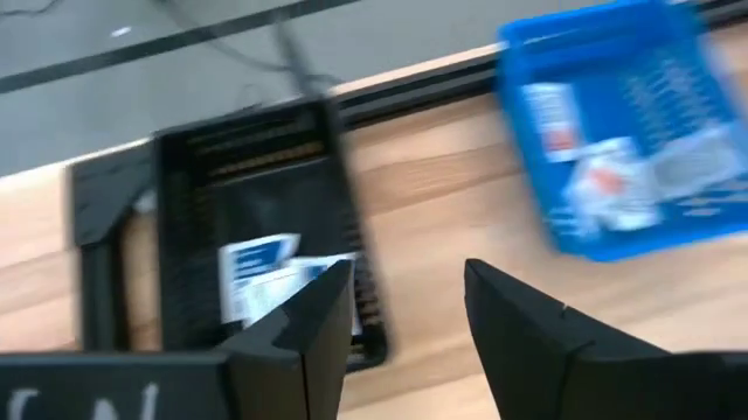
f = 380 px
Project the fingertip-to-black bin at (253, 228) vector onto the approach axis: how long is it? Use m.
Roughly 0.136 m

Where is the black bin at (253, 228) left-right relative to the gripper fingers, and how far? Use m.
0.093 m to the left

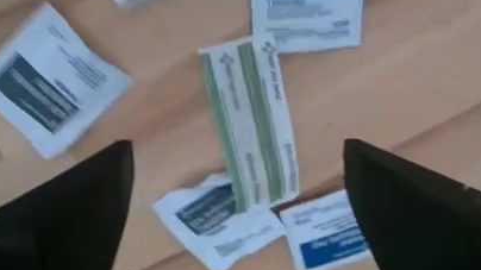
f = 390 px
Project the fingertip-to-greenish strip at (253, 123) vector onto the approach axis: how long is it? Use m.
Roughly 0.074 m

Where is the greenish strip at (253, 123) left-right relative to the gripper fingers, and how far? Use m.
0.012 m to the right

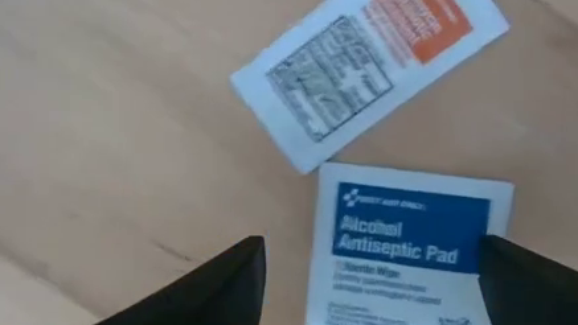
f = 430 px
Project the fingertip-to-orange label at (421, 8) vector onto the approach axis: how long is it? Use m.
Roughly 0.017 m

Where is the white-and-blue alcohol pad packet at (406, 266) left-right relative to the gripper fingers, and how far? Use m.
0.009 m to the right

